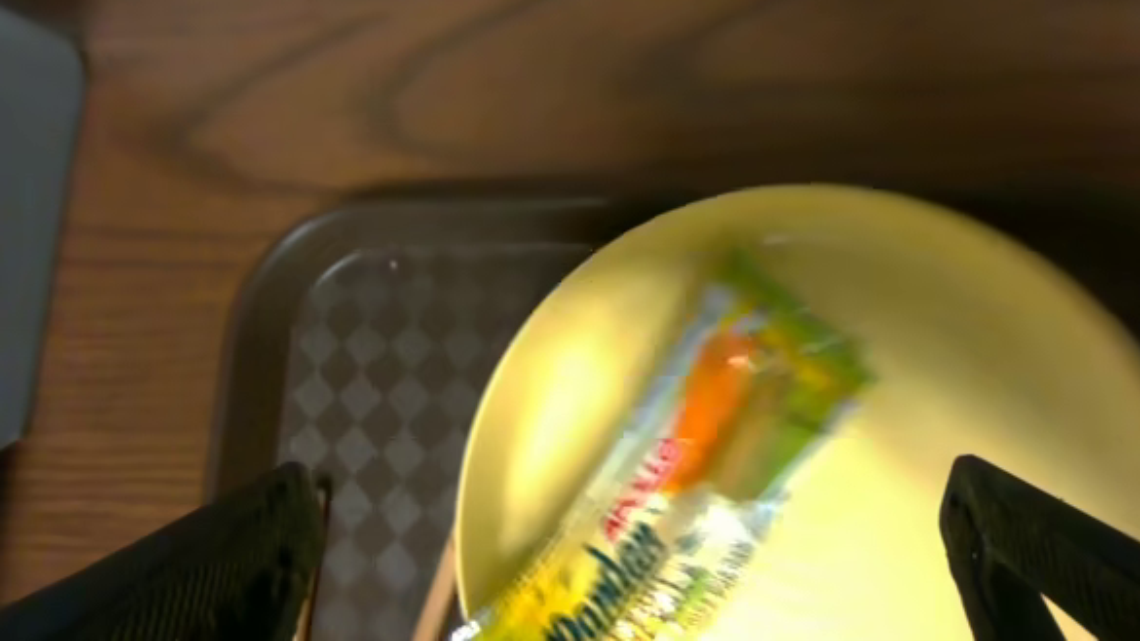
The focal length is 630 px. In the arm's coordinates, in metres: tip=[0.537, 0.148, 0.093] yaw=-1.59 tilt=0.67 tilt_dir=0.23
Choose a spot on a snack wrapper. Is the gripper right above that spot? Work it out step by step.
Snack wrapper: at (630, 575)
Where the gripper would land: (674, 478)
Error right in the picture ≈ -0.013 m
Error up in the picture ≈ -0.025 m
Picture right, in the arm's axes = (cos(yaw), sin(yaw)) = (cos(-1.59), sin(-1.59)) = (-0.019, -1.000)
Picture up, in the arm's axes = (-sin(yaw), cos(yaw)) = (1.000, -0.019)
Move = error right × picture right + error up × picture up = -0.013 × (-0.019, -1.000) + (-0.025) × (1.000, -0.019) = (-0.025, 0.013) m
Target = tip + move = (0.537, 0.148) + (-0.025, 0.013) = (0.512, 0.161) m
Distance to move = √((-0.025)² + 0.013²) = 0.028 m
Lined up (within 0.02 m)? 0.028 ≥ 0.02, so no
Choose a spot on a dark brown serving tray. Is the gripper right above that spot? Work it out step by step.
Dark brown serving tray: at (386, 301)
Where the gripper would land: (674, 478)
Error right in the picture ≈ -0.097 m
Error up in the picture ≈ 0.054 m
Picture right, in the arm's axes = (cos(yaw), sin(yaw)) = (cos(-1.59), sin(-1.59)) = (-0.019, -1.000)
Picture up, in the arm's axes = (-sin(yaw), cos(yaw)) = (1.000, -0.019)
Move = error right × picture right + error up × picture up = -0.097 × (-0.019, -1.000) + 0.054 × (1.000, -0.019) = (0.056, 0.096) m
Target = tip + move = (0.537, 0.148) + (0.056, 0.096) = (0.593, 0.244) m
Distance to move = √(0.056² + 0.096²) = 0.111 m
Lined up (within 0.02 m)? 0.111 ≥ 0.02, so no
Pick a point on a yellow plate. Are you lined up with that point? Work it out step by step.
Yellow plate: at (1020, 384)
Where the gripper would land: (674, 478)
Error right in the picture ≈ 0.091 m
Error up in the picture ≈ 0.025 m
Picture right, in the arm's axes = (cos(yaw), sin(yaw)) = (cos(-1.59), sin(-1.59)) = (-0.019, -1.000)
Picture up, in the arm's axes = (-sin(yaw), cos(yaw)) = (1.000, -0.019)
Move = error right × picture right + error up × picture up = 0.091 × (-0.019, -1.000) + 0.025 × (1.000, -0.019) = (0.023, -0.091) m
Target = tip + move = (0.537, 0.148) + (0.023, -0.091) = (0.560, 0.057) m
Distance to move = √(0.023² + (-0.091)²) = 0.094 m
Lined up (within 0.02 m)? 0.094 ≥ 0.02, so no
